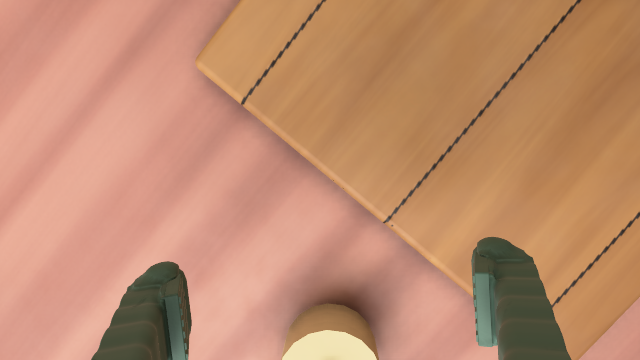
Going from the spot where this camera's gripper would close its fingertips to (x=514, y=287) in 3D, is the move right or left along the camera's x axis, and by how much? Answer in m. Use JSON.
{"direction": "right", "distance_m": 0.069}

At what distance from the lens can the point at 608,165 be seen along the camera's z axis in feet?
0.996

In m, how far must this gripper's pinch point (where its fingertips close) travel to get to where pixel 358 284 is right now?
0.115

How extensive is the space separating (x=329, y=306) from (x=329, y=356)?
0.044 metres

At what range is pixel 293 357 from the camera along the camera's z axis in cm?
29.6

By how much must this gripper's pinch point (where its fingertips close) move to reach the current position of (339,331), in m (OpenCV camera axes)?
(0.008, 0.045, 0.066)

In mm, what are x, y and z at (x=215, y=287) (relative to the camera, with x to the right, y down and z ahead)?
(-80, 82, 340)

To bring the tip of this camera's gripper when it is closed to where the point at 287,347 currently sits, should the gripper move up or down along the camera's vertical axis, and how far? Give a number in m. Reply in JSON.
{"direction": "down", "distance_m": 0.059}

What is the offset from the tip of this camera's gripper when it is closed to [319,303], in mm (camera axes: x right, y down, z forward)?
(-5, 39, 112)

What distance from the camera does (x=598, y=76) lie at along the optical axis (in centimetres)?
29.7

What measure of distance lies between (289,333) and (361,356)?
0.193 feet

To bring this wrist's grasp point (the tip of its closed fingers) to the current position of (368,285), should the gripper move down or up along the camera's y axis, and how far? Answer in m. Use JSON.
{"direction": "down", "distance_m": 0.025}

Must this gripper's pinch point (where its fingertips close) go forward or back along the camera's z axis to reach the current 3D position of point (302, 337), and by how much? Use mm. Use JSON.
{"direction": "forward", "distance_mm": 67}

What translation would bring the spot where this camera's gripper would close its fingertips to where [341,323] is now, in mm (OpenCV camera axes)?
(10, 44, 78)

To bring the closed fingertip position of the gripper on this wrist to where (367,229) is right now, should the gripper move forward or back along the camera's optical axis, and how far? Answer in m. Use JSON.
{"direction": "forward", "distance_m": 0.104}

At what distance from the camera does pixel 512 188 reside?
30.7 cm

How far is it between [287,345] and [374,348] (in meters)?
0.060

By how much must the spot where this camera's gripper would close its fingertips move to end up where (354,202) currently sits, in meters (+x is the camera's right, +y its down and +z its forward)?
(0.021, -0.038, 0.102)

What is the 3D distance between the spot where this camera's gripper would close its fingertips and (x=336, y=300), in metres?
0.117

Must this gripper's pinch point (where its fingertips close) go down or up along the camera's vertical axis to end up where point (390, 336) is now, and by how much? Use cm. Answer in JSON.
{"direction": "down", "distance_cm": 6.5}
